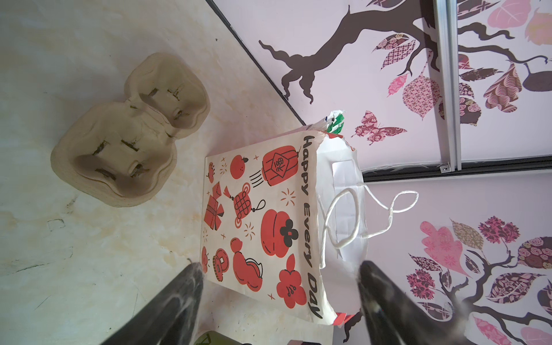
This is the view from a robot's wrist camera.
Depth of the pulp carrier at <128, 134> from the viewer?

The pulp carrier at <128, 134> lies at roughly 10.3in from the camera.

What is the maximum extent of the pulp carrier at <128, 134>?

At full length, the pulp carrier at <128, 134> measures close to 8.5in.

